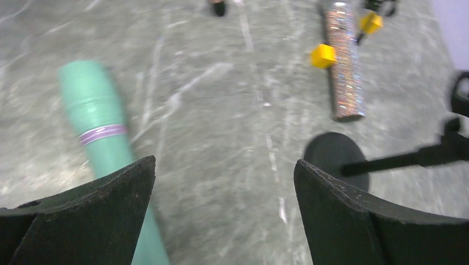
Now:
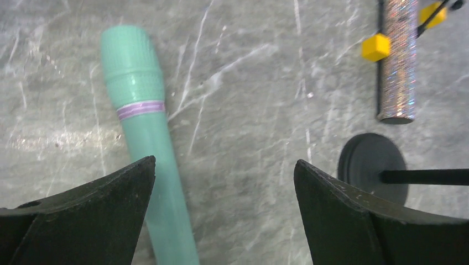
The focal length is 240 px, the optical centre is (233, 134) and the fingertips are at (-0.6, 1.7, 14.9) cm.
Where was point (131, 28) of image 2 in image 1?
[87, 62]
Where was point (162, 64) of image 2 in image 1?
[121, 91]
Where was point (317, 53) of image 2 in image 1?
[270, 66]
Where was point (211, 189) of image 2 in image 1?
[180, 202]
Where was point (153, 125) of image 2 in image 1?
[116, 147]
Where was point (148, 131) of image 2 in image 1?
[112, 153]
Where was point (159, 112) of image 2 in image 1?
[121, 135]
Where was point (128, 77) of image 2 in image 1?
[88, 105]
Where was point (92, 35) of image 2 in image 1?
[51, 71]
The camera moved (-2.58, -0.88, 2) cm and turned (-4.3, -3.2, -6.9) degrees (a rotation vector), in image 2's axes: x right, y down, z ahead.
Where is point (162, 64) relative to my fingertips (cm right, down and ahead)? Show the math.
Same point in image 1: (121, 91)
Lens distortion: small
Without the rotation = (121, 91) rotated by (4.3, 3.2, 6.9) degrees = (142, 61)
Shift in x = 142 - 162 = -20 px
Pixels from centre = 142 - 233 = -91 px
Depth = (focal length · move right - pixels from centre · move ahead) / shift = (240 · (-2.58) - (-91) · 2) / (-20) = (-619.2 - (-182)) / (-20) = -437.2 / (-20) = 21.9 cm
Right of the camera = (x - centre x) · depth / focal length = (162 - 233) · 21.9 / 240 = -6.5 cm
Down from the camera = (y - centre y) · depth / focal length = (64 - 134) · 21.9 / 240 = -6.4 cm
Offset = (right, down, depth) - fingertips = (-6.5, -6.4, 21.9) - (-0.6, 1.7, 14.9) = (-5.9, -8.1, 7.0) cm
Between the fingers? no
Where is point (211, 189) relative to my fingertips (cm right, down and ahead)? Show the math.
Same point in image 1: (180, 202)
Lens distortion: small
Without the rotation = (180, 202) rotated by (4.3, 3.2, 6.9) degrees = (188, 176)
Shift in x = 188 - 211 = -23 px
Pixels from centre = 188 - 233 = -45 px
Depth = (focal length · move right - pixels from centre · move ahead) / shift = (240 · (-2.58) - (-45) · 2) / (-23) = (-619.2 - (-90)) / (-23) = -529.2 / (-23) = 23.0 cm
Right of the camera ≈ -2.2 cm
Down from the camera ≈ 5.4 cm
Offset = (right, down, depth) - fingertips = (-2.2, 5.4, 23.0) - (-0.6, 1.7, 14.9) = (-1.6, 3.7, 8.1) cm
Between the fingers? no
